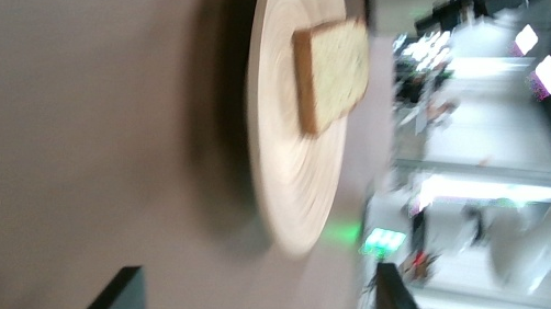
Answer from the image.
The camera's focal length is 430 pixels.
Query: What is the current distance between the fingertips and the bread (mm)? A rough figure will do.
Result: Measured at the fingertips, my distance to the bread is 286 mm.
